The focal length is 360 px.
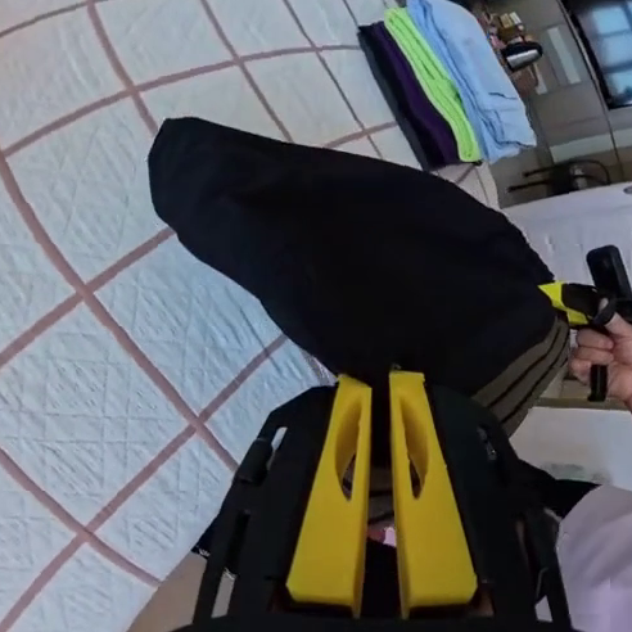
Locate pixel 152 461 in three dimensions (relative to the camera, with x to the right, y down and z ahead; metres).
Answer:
(-0.189, 0.155, 0.364)

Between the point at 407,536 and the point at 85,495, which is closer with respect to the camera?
the point at 407,536

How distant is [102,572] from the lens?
301mm

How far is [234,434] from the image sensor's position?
0.430 meters

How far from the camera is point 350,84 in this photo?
0.629 m

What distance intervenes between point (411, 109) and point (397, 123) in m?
0.043

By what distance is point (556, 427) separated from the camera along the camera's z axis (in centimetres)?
135.1

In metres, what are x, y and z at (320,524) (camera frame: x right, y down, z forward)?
(0.000, 0.043, 0.067)

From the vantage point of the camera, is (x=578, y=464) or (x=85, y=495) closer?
(x=85, y=495)

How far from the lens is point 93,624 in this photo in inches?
10.78

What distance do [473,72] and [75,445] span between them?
843 mm

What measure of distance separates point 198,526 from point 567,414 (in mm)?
1675

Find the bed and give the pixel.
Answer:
(43,290)

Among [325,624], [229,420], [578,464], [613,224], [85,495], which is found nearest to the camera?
[325,624]

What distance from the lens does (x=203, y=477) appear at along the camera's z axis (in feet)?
1.304

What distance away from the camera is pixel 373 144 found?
64.8 centimetres

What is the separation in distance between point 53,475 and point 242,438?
229 mm

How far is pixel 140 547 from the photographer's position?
1.102 ft
